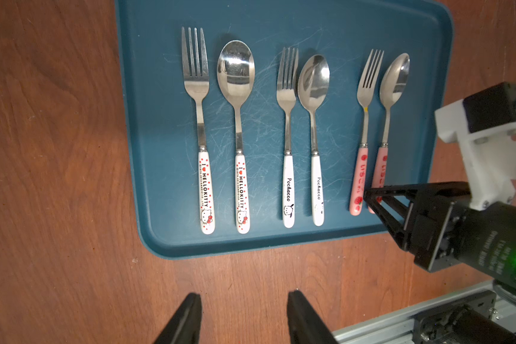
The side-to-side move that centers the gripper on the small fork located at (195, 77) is 5 cm left.
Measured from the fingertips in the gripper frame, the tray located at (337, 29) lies 10 cm right, 13 cm up and 20 cm forward.
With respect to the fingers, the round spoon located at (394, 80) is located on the right.
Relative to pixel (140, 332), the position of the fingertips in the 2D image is higher.
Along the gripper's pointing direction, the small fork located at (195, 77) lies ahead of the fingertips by 15 cm.
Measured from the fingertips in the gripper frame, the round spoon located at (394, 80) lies 17 cm right, 8 cm up and 20 cm forward.
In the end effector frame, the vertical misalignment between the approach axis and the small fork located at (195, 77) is 8 cm up.
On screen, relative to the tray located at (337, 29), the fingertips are lower.
